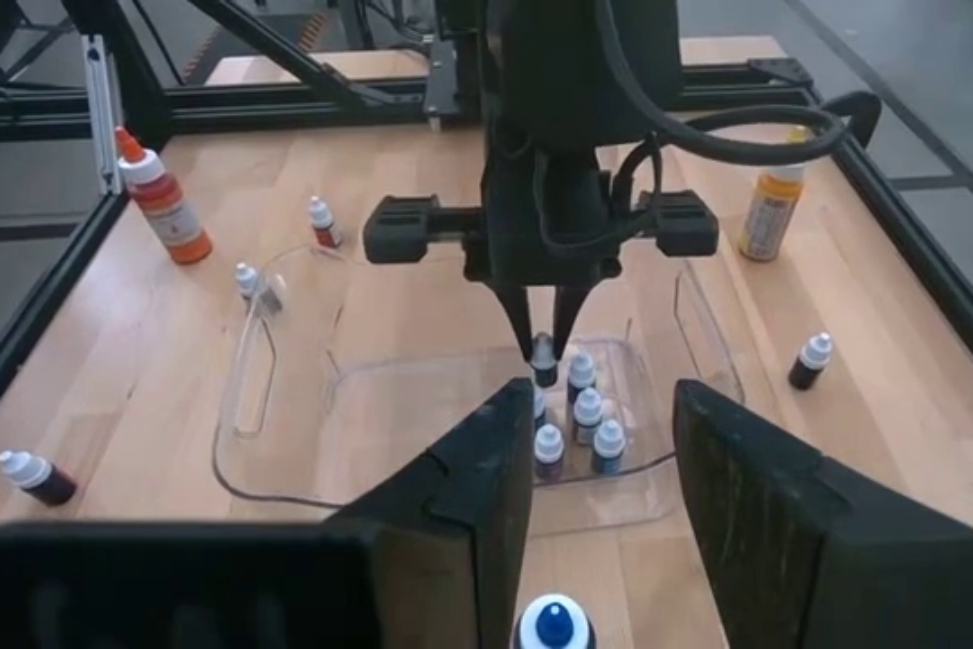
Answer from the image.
Flicking between left and right images of a stereo camera here, which would appear to jump more: the blue-capped bottle at pixel [559, 621] or the small bottle at pixel [31, 471]?
the blue-capped bottle
From the camera's view, a person staring at the small bottle at pixel [31, 471] hears 'look at the blue-capped bottle at pixel [559, 621]'. Which way do they turn, right or left?
right
Shove the small bottle at pixel [31, 471] toward the blue-capped bottle at pixel [559, 621]: does it go right or left in this picture?
right
